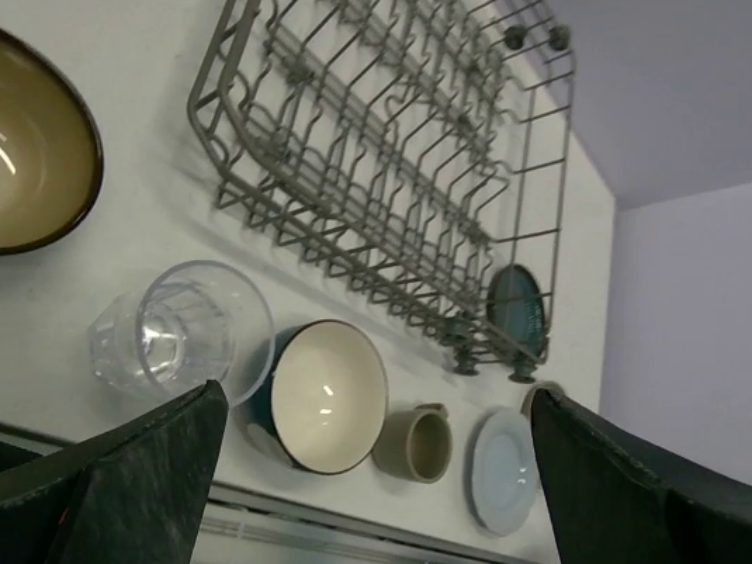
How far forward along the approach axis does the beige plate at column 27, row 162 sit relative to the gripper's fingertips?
approx. 0.18m
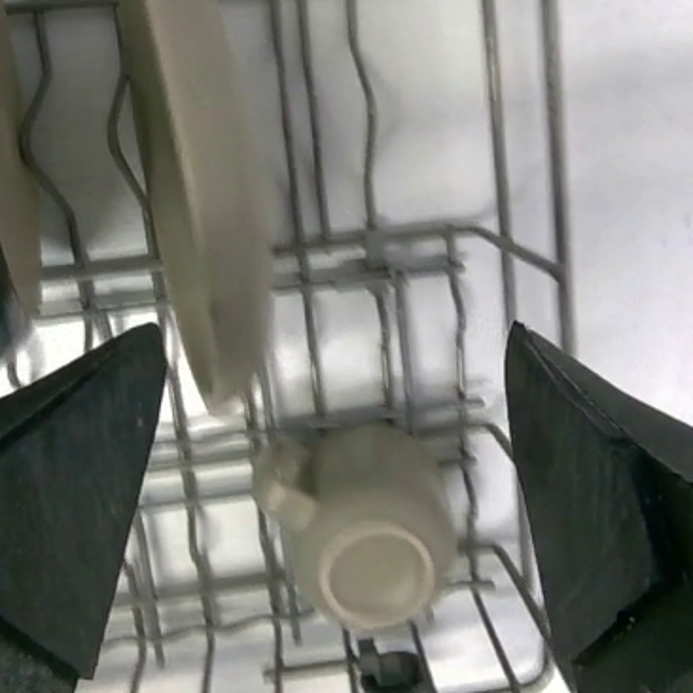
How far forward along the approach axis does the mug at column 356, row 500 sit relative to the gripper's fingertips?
approx. 0.02m
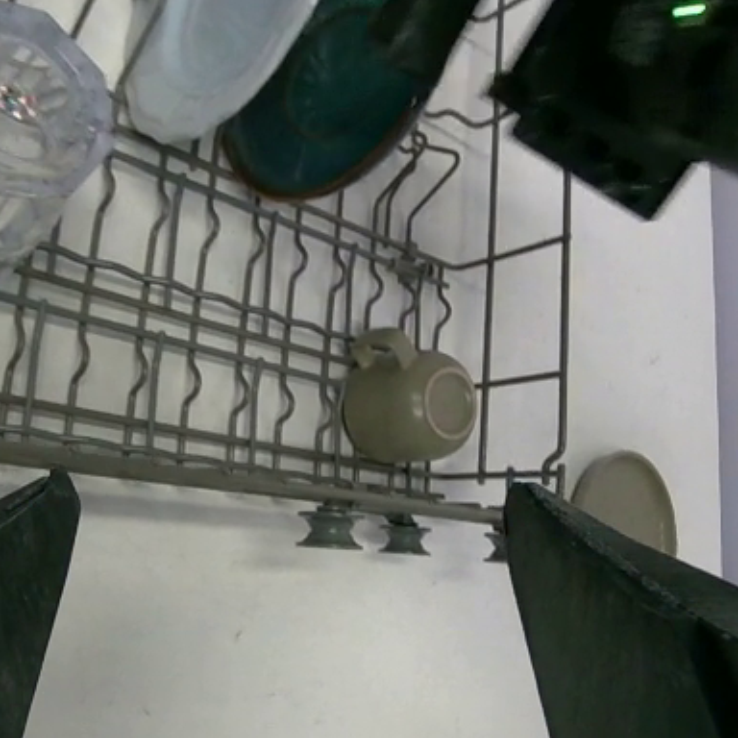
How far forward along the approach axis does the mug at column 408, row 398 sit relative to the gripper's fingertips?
approx. 0.18m
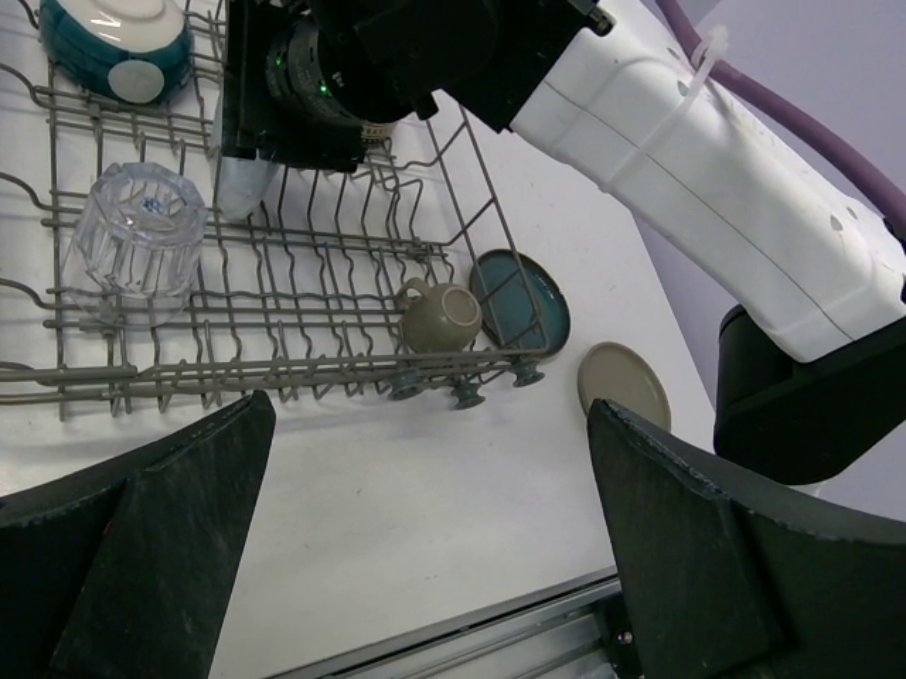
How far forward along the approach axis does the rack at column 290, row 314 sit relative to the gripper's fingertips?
approx. 0.24m
